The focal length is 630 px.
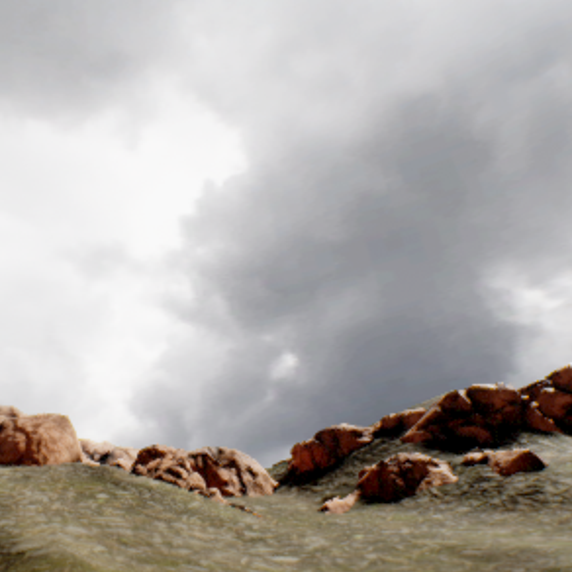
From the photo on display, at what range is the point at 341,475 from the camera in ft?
181

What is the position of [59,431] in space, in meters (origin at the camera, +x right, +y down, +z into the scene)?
(-20.21, 13.14, 52.60)

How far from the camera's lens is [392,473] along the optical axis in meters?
47.4

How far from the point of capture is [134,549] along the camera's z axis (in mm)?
26703

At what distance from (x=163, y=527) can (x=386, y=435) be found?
3078 cm

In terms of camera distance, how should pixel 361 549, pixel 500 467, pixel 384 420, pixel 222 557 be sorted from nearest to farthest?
pixel 222 557, pixel 361 549, pixel 500 467, pixel 384 420

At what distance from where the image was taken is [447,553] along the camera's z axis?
30.2 meters

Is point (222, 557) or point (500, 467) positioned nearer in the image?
point (222, 557)

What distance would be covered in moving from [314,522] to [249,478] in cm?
1564

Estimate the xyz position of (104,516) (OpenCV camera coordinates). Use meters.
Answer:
(-10.06, 12.73, 32.96)

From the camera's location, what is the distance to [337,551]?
31595 mm

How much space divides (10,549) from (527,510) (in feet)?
93.1

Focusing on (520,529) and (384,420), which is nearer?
(520,529)

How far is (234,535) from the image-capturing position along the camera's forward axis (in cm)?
3388

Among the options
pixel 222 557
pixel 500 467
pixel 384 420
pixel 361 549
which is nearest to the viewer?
pixel 222 557

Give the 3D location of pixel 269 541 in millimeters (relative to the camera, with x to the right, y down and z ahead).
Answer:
(-1179, 13630, 33498)

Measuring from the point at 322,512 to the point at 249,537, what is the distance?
11.7 metres

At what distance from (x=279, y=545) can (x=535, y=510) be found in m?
15.0

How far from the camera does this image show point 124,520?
32.7m

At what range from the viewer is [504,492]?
41.2 metres

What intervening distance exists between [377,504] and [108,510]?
1937 centimetres

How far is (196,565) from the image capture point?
1017 inches
